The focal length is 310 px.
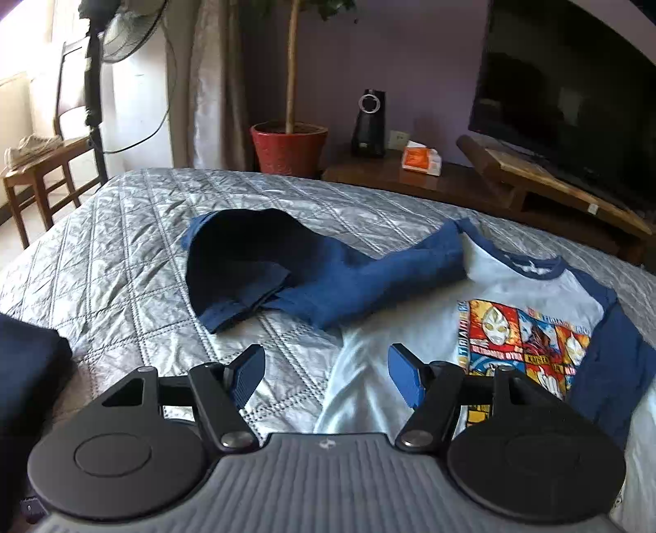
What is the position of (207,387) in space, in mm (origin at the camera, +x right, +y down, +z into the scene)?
(-34, 32, 80)

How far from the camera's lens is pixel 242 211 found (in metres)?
0.271

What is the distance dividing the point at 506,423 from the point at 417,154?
1.008m

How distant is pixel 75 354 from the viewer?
0.185 m

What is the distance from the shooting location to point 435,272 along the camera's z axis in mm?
270

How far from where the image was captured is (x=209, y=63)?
76.5 cm

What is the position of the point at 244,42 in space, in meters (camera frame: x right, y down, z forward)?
(-0.303, -0.883, 0.866)

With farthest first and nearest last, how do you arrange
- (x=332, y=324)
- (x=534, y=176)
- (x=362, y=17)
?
(x=362, y=17)
(x=534, y=176)
(x=332, y=324)

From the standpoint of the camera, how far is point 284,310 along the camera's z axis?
0.793 feet

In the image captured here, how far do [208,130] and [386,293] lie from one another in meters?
0.937

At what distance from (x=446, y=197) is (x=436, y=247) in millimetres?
611

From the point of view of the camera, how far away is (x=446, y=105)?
1.021 meters

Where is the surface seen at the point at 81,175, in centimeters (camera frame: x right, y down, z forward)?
(-121.5, -51.1, 109.7)

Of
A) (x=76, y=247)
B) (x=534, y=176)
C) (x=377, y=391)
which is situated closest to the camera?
(x=377, y=391)

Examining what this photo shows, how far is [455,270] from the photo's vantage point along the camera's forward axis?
0.285 m

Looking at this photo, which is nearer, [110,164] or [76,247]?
[76,247]

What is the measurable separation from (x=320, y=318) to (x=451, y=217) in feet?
0.915

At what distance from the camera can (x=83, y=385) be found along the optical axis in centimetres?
16.7

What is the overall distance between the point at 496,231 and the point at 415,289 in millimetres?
228

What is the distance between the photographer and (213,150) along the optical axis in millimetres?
932

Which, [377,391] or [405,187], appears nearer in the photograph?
[377,391]

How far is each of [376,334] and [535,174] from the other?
0.871 metres

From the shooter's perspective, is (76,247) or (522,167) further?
(522,167)
